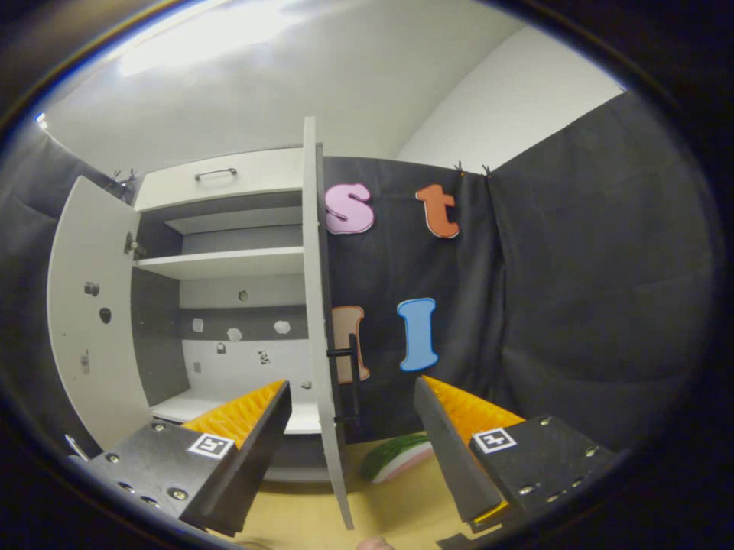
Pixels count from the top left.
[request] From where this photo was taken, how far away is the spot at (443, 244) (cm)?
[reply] 102.6 cm.
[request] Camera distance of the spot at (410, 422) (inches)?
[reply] 33.0 in.
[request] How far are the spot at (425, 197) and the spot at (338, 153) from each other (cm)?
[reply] 239.5 cm.
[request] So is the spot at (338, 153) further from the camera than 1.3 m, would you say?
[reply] Yes.
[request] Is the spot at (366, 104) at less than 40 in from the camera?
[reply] No.
